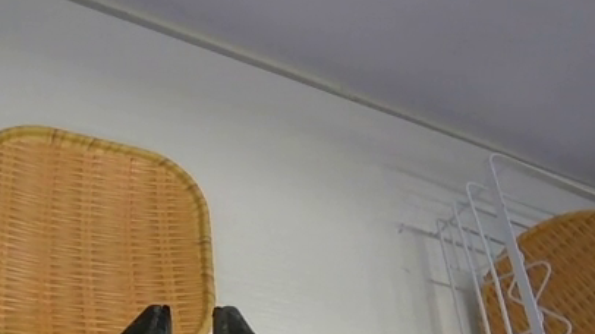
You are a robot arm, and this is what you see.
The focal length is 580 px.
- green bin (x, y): Not in frame.
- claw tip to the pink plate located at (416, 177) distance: No pink plate in view.
